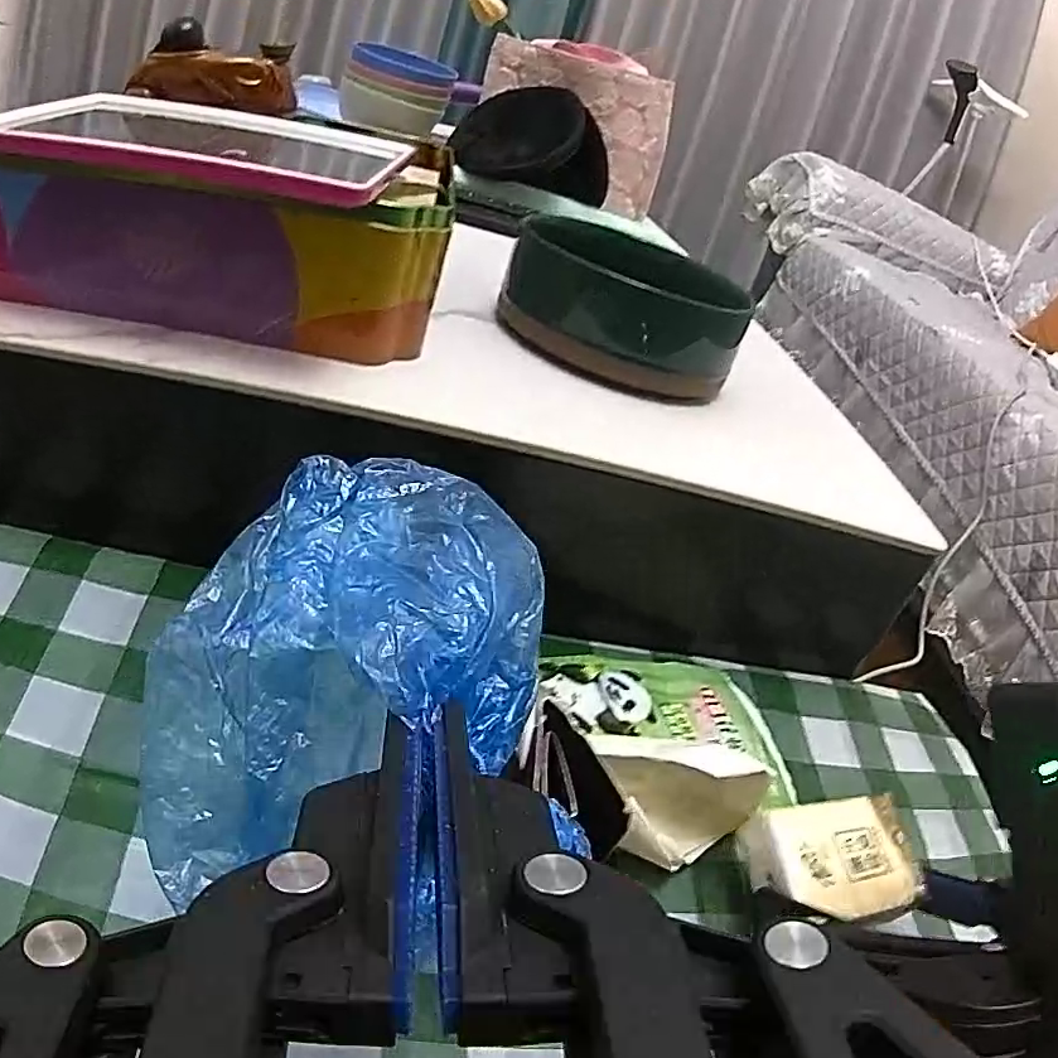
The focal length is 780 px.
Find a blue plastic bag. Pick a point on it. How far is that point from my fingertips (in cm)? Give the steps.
Where the fingertips would meet: pixel (426, 728), depth ≈ 13.1 cm
Blue plastic bag: pixel (381, 588), depth ≈ 13.6 cm
Forward = object depth − fingertip depth = 13.6 − 13.1 = 0.5 cm
Right of the fingertips ≈ -0.8 cm
Down from the fingertips ≈ -2.4 cm
Total distance = √(forward² + right² + down²) = √(0.5² + (-0.8)² + (-2.4)²) = 2.6 cm
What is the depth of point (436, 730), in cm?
11.5
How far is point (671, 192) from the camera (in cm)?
197.7
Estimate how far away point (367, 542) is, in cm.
14.3
